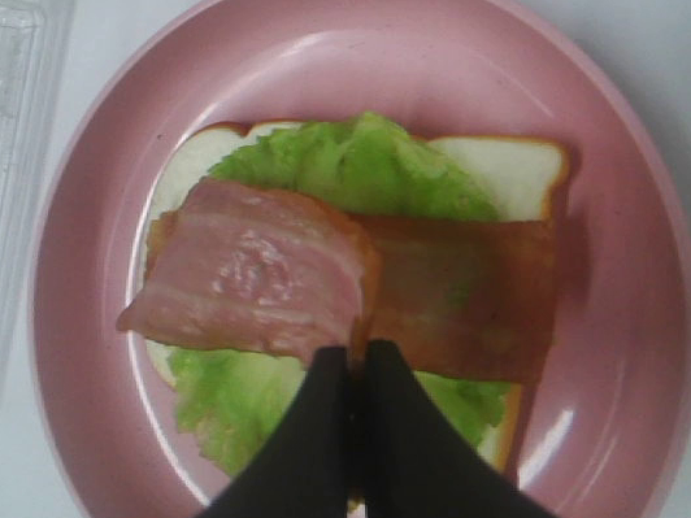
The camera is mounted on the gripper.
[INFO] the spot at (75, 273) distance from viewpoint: 22.7 centimeters
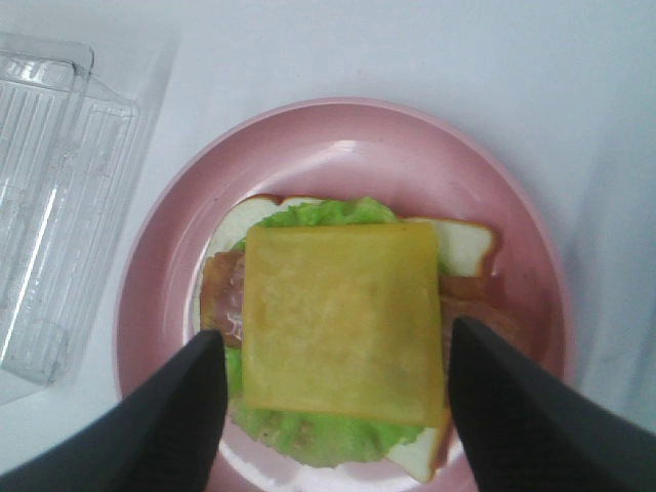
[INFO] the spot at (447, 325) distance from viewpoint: 19.7 centimeters
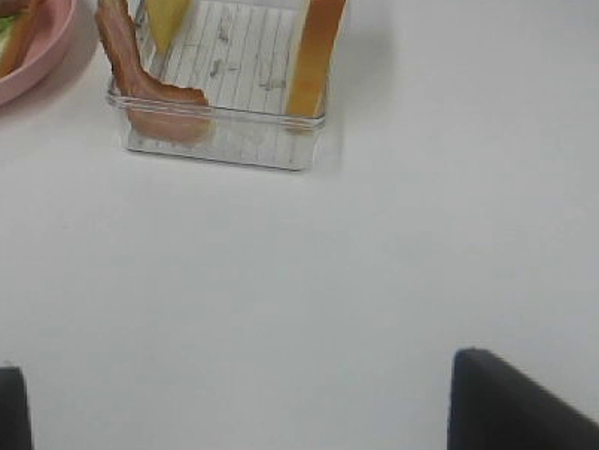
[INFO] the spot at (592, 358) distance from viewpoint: 40.6 centimeters
